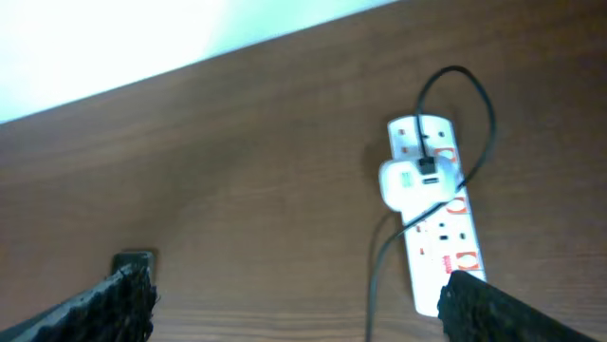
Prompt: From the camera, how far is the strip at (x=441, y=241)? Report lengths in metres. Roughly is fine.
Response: 0.30 metres

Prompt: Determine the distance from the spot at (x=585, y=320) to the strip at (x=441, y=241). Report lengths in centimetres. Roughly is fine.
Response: 13 centimetres

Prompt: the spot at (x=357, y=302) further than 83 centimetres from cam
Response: no

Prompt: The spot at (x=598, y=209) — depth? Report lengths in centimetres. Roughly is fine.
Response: 29 centimetres

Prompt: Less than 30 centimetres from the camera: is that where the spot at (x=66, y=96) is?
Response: no

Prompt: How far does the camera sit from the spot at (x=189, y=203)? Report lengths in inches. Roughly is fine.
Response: 18 inches

